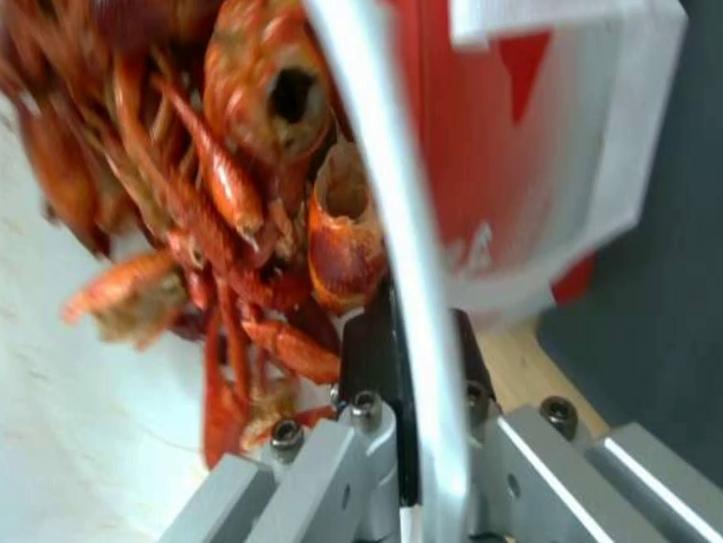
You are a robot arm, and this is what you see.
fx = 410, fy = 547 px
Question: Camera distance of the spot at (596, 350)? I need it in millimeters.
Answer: 432

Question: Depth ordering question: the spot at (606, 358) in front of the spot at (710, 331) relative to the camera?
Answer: No.

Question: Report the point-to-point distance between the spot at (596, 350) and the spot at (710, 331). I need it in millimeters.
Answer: 105

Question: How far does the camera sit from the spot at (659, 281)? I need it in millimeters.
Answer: 369

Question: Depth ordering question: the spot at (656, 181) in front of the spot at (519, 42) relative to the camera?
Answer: No.

